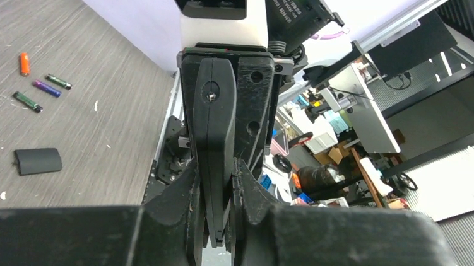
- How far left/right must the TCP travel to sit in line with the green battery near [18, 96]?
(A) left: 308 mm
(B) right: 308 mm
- A
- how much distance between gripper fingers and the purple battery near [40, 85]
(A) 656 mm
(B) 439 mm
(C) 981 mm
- B
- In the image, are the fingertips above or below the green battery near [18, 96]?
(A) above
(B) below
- B
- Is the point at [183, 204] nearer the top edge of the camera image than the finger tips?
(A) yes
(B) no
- B
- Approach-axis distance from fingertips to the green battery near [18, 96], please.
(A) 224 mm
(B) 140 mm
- A
